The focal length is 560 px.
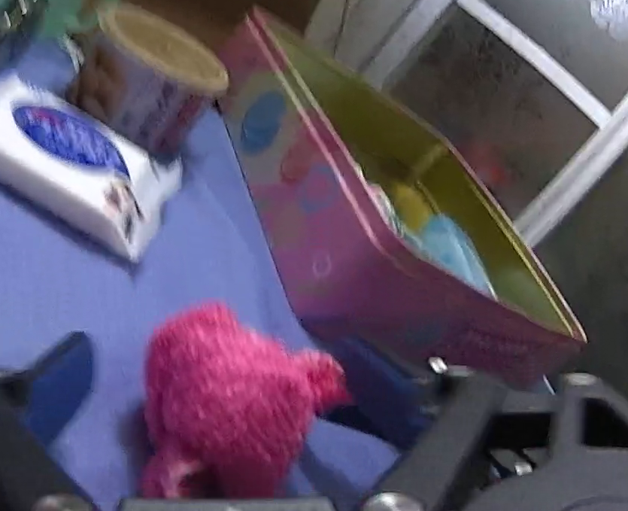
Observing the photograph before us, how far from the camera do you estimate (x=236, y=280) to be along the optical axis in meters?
0.27

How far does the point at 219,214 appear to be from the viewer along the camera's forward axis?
0.30 m

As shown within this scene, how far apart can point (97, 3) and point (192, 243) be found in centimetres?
19.7

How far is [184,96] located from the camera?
285 mm

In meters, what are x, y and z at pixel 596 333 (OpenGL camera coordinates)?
(0.336, -0.095, -0.600)

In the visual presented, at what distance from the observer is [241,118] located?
0.39 m

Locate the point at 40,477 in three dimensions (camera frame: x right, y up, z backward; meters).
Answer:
(-0.035, -0.030, -0.064)

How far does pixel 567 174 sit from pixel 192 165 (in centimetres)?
46.5

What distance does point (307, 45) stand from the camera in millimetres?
487

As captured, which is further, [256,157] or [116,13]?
[256,157]

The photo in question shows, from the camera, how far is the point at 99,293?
200 mm

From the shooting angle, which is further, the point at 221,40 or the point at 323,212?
the point at 221,40

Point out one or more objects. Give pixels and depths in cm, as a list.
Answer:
- pink tin box (363, 236): 26.8 cm

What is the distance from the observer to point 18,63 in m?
0.28

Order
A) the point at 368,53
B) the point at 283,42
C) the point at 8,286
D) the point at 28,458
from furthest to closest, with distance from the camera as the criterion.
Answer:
the point at 368,53, the point at 283,42, the point at 8,286, the point at 28,458

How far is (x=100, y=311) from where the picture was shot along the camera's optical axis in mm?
194

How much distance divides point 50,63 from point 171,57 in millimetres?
83

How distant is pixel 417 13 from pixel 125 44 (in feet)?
1.91
